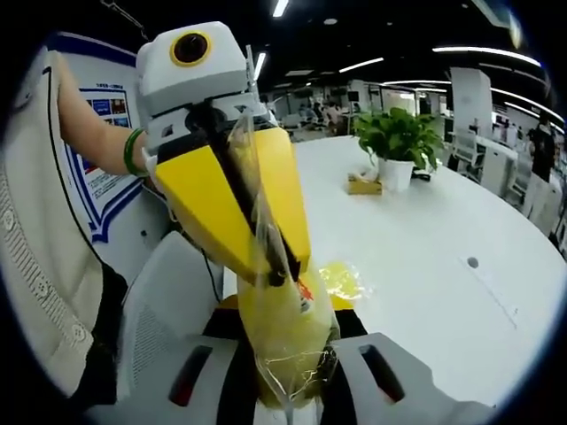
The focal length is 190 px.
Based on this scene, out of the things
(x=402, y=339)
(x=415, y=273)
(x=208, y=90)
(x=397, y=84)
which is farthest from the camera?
(x=397, y=84)

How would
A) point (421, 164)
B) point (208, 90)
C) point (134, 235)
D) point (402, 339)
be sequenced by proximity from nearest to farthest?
point (208, 90), point (402, 339), point (421, 164), point (134, 235)

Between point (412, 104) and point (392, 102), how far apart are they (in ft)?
2.173

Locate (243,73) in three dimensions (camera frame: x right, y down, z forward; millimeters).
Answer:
(-30, -98, 107)

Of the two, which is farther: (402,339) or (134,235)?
(134,235)

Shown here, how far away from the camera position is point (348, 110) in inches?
188.19

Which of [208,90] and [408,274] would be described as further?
[408,274]

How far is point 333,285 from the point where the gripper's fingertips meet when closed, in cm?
22.7

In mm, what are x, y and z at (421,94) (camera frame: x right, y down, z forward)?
(4153, -3510, 3719)

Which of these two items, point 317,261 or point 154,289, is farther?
point 317,261

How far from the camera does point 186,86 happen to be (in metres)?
0.092

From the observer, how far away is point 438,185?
0.625 metres

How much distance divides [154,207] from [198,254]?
2.107 metres

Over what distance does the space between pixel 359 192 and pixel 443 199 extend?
0.362 metres

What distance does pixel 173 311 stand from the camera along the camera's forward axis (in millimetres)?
253

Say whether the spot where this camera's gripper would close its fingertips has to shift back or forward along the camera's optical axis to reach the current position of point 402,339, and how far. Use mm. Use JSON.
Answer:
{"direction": "forward", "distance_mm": 87}

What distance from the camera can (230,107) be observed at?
0.105 meters

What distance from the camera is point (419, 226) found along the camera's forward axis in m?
0.451

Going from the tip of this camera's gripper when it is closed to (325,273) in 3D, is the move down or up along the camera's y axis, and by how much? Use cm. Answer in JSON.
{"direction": "down", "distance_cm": 7.1}

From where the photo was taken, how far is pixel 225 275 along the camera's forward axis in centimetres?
42.4

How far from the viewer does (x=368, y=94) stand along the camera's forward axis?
15.257ft

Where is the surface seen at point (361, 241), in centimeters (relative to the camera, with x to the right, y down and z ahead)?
(20.2, 8.3, 45.7)

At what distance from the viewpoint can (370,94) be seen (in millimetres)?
4617

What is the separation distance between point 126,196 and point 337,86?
19.670ft

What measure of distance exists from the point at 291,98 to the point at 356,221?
5716 millimetres

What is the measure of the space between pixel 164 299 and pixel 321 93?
6.198 m

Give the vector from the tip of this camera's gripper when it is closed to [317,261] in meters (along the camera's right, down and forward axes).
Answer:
(0.067, 0.068, 0.300)
